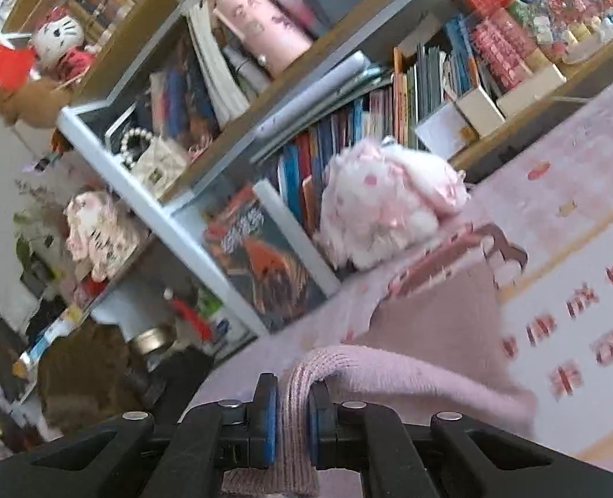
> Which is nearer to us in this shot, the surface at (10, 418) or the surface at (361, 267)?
The surface at (361, 267)
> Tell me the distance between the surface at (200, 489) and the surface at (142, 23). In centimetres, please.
85.6 cm
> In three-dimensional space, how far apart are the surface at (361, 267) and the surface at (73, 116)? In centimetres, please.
62.9 cm
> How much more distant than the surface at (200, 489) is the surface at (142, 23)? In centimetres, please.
65.3 cm
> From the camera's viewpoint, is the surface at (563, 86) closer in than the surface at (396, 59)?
Yes
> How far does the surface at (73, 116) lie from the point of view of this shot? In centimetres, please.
75.4 cm
